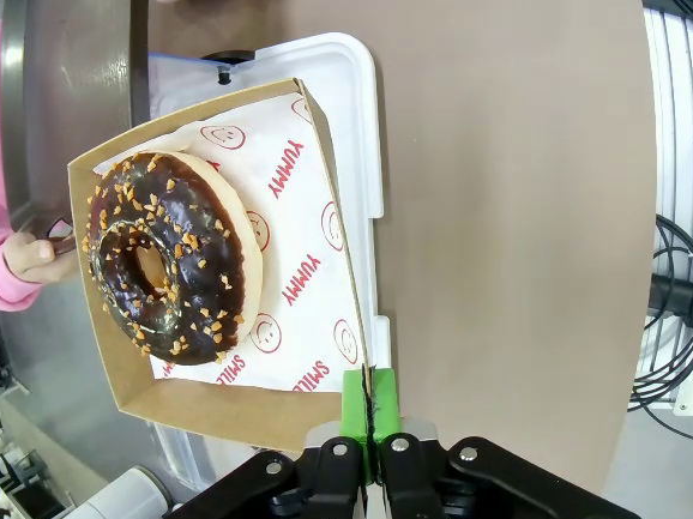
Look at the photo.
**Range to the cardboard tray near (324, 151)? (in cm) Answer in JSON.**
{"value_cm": 13.9}

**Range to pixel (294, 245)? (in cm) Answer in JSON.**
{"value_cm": 15.9}

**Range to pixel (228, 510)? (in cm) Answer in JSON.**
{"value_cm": 8.1}

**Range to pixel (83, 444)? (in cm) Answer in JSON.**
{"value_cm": 306.1}

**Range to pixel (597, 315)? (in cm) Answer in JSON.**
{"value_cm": 35.6}

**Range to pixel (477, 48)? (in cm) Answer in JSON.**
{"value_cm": 34.6}

